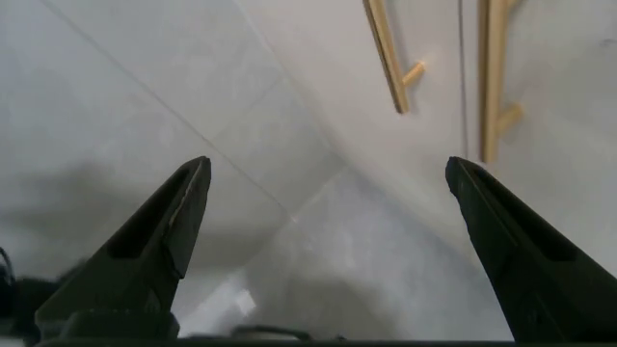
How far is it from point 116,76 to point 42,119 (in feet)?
0.431

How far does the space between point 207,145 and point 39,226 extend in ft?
1.121

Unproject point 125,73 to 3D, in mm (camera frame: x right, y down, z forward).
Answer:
(-306, -167, 528)

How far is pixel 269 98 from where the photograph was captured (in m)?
0.700

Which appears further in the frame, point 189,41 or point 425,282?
point 425,282

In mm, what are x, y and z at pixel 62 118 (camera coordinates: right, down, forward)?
(-405, -90, 516)

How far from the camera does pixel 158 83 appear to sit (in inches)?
22.19

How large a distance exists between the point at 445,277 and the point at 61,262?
32.64 inches

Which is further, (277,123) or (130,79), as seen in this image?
(277,123)

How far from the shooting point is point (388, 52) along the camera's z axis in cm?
24.3

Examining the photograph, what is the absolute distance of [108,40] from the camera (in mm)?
491

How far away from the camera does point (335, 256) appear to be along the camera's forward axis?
2.830ft

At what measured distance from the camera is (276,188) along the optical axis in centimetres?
86.9

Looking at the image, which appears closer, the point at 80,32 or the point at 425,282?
the point at 80,32

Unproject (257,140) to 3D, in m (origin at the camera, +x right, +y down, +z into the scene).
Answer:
(-0.117, -0.077, 0.746)

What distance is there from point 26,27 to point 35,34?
1.1 centimetres

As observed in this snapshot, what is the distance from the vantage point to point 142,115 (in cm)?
57.8

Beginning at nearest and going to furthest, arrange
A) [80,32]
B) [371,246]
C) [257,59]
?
1. [80,32]
2. [257,59]
3. [371,246]

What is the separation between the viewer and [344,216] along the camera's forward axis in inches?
35.68

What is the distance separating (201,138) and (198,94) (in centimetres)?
9.6

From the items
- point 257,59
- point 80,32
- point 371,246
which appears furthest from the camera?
point 371,246

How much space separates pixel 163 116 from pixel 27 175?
0.242 meters

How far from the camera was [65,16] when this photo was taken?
450mm
